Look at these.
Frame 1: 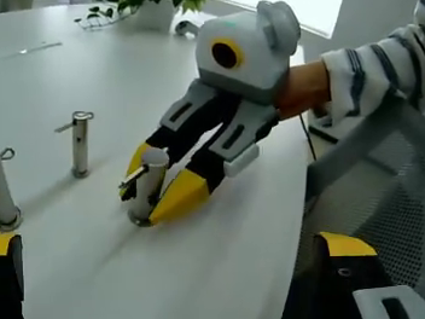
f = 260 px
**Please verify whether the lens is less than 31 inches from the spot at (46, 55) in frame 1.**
Yes

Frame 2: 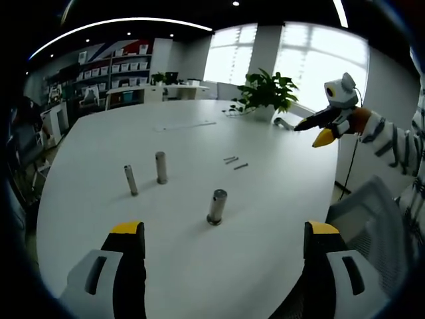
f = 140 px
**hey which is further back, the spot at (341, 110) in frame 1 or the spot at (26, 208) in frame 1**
The spot at (341, 110) in frame 1

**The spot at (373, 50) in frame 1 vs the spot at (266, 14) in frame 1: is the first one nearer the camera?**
No

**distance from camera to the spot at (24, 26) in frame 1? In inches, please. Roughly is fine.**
22 inches

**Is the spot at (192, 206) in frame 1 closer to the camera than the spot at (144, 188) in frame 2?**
Yes

